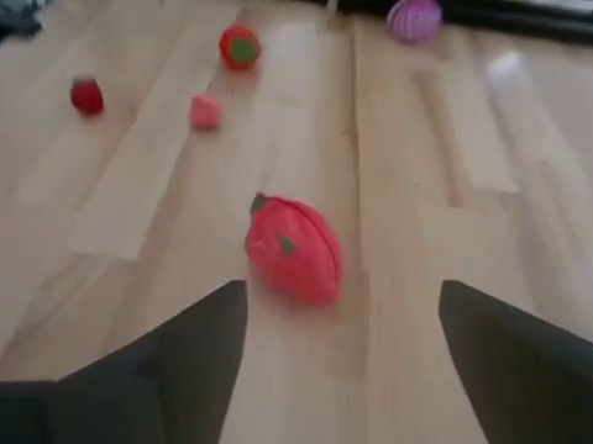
- Given 10 cm, is the red toy fruit at (294, 250) nearer the camera than that?
(A) No
(B) Yes
- (A)
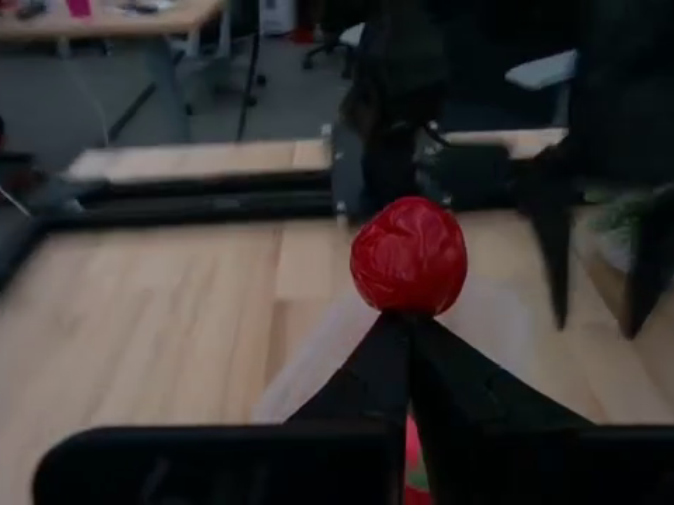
- Given 6 cm, is the small red fruit at (406, 253) nearer the camera than that?
(A) Yes
(B) No
- (B)
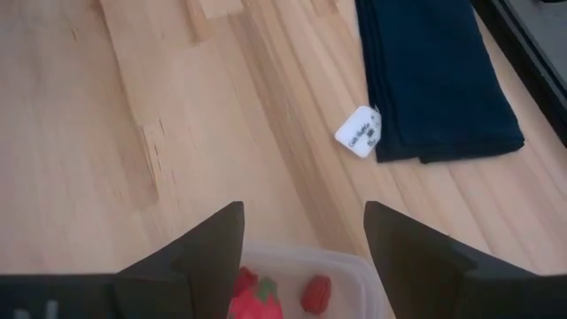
- Given 20 cm, is the white tag at (358, 131) nearer the camera than that?
(A) Yes
(B) No
- (B)
